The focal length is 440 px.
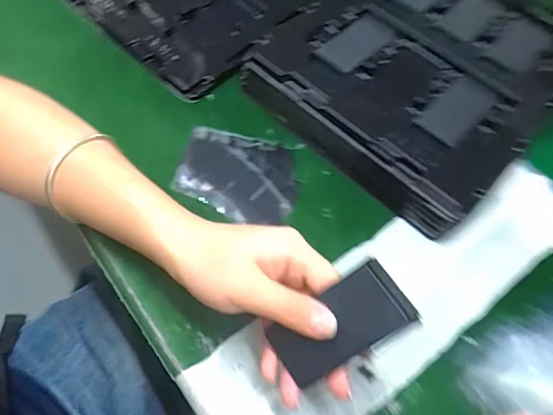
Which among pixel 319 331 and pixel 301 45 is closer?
pixel 319 331

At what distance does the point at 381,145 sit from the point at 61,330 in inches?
15.76

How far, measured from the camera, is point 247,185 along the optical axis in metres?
0.367

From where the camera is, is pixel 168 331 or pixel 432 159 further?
pixel 432 159

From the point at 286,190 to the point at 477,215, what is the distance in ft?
0.519

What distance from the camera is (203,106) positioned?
0.404 m

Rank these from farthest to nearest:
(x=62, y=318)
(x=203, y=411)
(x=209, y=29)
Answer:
(x=62, y=318), (x=209, y=29), (x=203, y=411)

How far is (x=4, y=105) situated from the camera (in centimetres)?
28.8

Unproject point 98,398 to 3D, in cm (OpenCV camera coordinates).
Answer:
(-18.9, 20.2, 45.6)

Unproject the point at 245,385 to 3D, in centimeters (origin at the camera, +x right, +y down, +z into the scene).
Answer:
(-2.2, 11.8, 29.8)

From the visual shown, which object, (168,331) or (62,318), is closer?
(168,331)

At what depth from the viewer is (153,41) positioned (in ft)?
1.356

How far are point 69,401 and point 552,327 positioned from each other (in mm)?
435

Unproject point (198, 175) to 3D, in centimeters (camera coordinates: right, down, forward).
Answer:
(-6.6, -2.7, 36.3)

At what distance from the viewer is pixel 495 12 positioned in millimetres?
451

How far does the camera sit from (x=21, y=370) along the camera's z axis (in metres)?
0.449

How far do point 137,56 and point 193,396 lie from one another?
12.05 inches

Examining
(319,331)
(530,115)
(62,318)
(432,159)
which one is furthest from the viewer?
(62,318)

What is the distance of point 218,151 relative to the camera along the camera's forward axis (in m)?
0.375

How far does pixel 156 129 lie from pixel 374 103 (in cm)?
19.5

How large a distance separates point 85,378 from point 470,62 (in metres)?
0.492

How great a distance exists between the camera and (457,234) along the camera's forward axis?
37.8 centimetres

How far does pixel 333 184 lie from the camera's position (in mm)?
384
